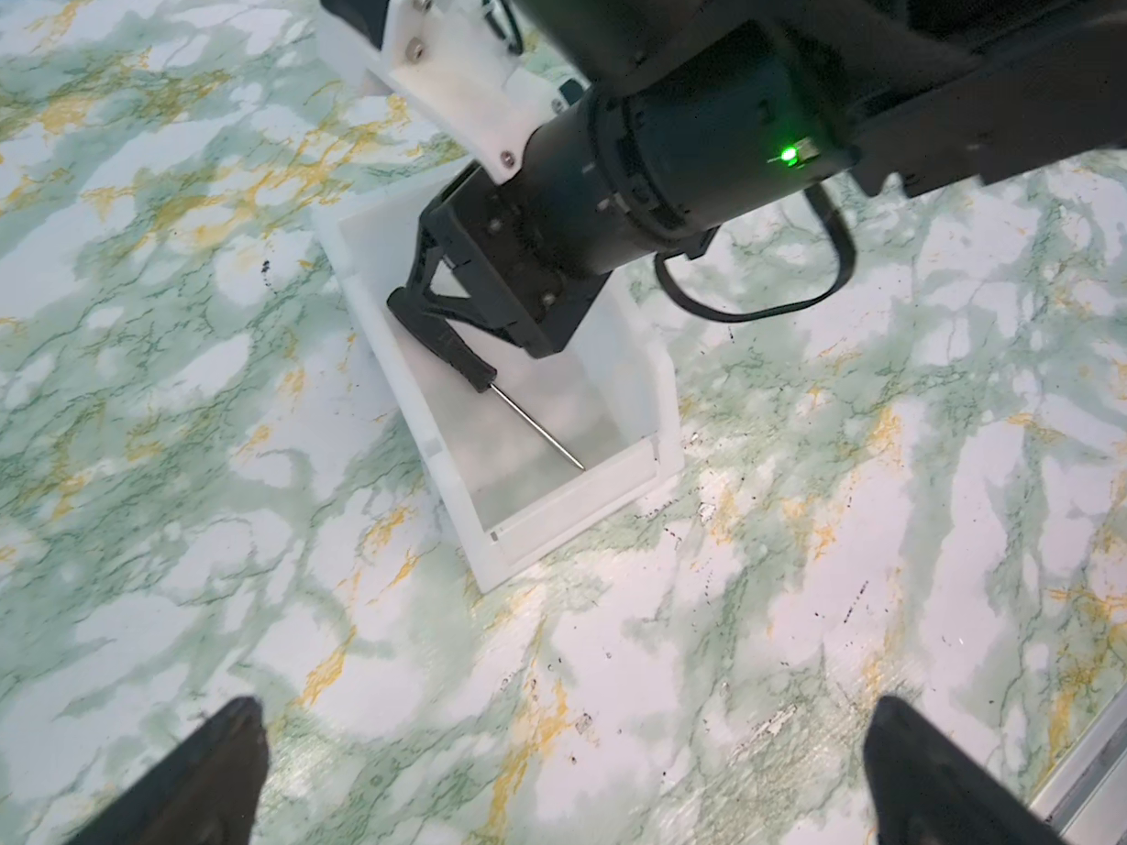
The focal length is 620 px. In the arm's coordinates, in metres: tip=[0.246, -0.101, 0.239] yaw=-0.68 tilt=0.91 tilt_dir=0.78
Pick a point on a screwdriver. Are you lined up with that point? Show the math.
Screwdriver: at (459, 356)
Spot straight below the gripper: (484, 700)
Error right in the image ≈ -0.021 m
Error up in the image ≈ 0.162 m
Image right, in the arm's axes = (cos(yaw), sin(yaw)) = (cos(-0.68), sin(-0.68)) = (0.778, -0.629)
Image up, in the arm's axes = (-sin(yaw), cos(yaw)) = (0.629, 0.778)
Move = error right * image right + error up * image up = -0.021 * (0.778, -0.629) + 0.162 * (0.629, 0.778) = (0.086, 0.139) m
New position = tip + move = (0.246, -0.101) + (0.086, 0.139) = (0.332, 0.038) m
Length of the move = sqrt(0.086^2 + 0.139^2) = 0.163 m
Lined up (within 0.02 m)? 0.163 >= 0.02, so no
